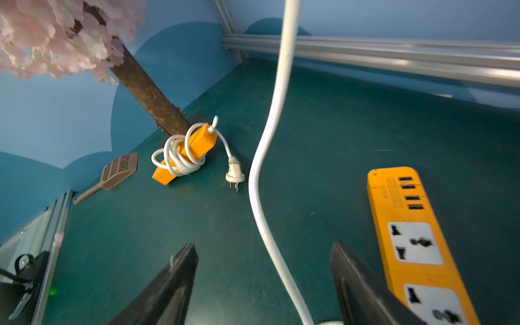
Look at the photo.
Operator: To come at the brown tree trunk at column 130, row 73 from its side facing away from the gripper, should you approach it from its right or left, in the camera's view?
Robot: left
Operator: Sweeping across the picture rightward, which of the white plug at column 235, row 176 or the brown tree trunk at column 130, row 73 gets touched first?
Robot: the brown tree trunk
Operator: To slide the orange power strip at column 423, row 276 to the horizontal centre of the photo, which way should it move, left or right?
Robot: left
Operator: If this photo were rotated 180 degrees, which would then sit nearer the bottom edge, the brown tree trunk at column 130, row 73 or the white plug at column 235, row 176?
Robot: the brown tree trunk
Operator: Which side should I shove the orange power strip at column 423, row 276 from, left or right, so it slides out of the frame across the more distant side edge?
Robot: right
